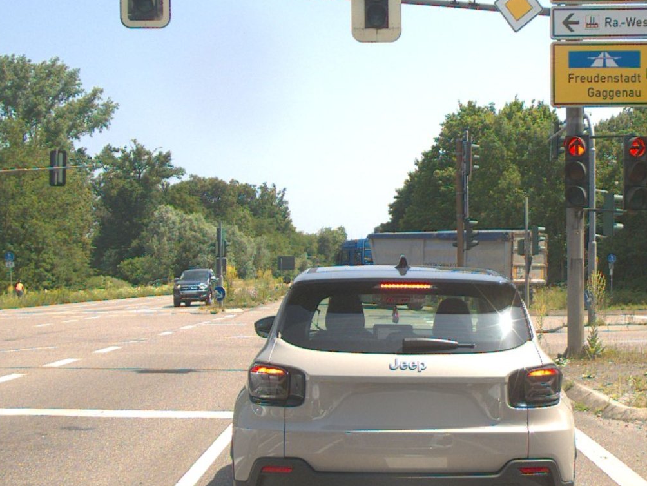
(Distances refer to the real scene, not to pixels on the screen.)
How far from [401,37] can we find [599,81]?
3249mm

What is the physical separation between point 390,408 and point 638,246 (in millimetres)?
54983

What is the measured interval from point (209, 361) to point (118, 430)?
8.05 m

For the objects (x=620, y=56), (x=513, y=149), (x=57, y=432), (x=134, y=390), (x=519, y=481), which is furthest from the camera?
(x=513, y=149)

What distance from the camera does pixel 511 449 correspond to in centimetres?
483

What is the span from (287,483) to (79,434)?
5.39 meters

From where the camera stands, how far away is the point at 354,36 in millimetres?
16671

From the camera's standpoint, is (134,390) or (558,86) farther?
(558,86)

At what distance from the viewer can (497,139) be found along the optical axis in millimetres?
69676

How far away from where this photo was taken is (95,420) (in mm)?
10765

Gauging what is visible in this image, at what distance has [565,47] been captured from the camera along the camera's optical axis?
16.6 metres

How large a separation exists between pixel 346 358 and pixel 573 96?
41.3 feet

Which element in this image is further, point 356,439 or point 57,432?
point 57,432

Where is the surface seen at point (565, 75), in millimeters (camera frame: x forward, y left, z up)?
(16566, -3893, 2563)

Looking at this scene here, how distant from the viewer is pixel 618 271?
58.3m

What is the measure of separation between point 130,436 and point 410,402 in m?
5.37

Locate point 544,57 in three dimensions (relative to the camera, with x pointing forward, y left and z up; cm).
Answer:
(1664, -356, 285)

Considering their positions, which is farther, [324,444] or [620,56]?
[620,56]

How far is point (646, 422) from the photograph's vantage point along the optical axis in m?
10.6

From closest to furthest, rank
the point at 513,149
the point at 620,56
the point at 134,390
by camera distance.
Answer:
1. the point at 134,390
2. the point at 620,56
3. the point at 513,149

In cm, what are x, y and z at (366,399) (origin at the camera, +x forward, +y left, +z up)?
(499, -21, -72)

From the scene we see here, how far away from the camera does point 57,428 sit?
10.0 meters

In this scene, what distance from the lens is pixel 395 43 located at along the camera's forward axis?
55.1 ft
